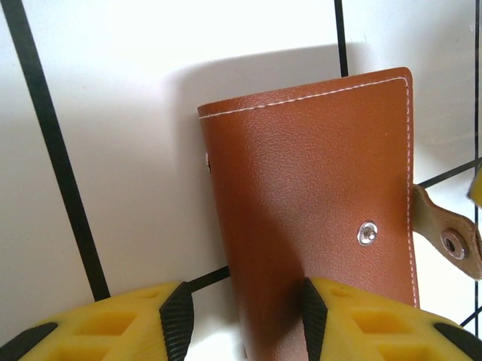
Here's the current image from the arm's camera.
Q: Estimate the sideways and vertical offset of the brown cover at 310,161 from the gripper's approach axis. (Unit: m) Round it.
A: It's 0.02 m to the right and 0.04 m up in the gripper's frame.
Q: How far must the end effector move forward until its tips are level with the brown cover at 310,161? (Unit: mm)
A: Around 8 mm to go.
